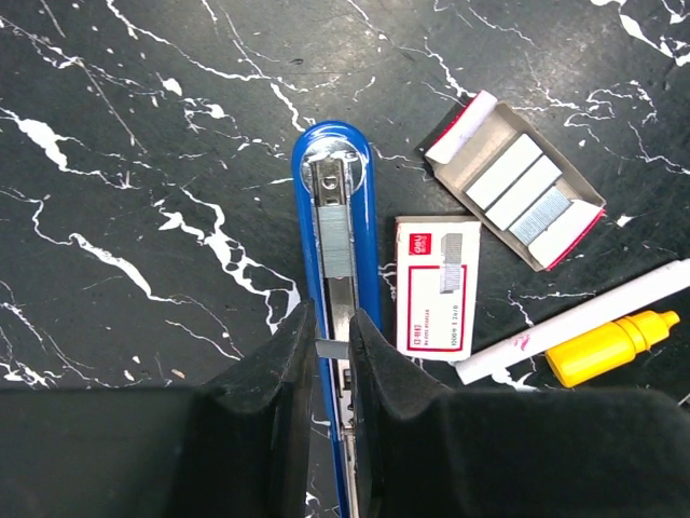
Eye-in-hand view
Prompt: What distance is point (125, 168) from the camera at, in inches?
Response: 7.9

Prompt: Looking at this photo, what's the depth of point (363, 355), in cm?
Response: 9.7

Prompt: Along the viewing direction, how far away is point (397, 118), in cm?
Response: 19.0

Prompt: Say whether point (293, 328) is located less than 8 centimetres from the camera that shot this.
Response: no

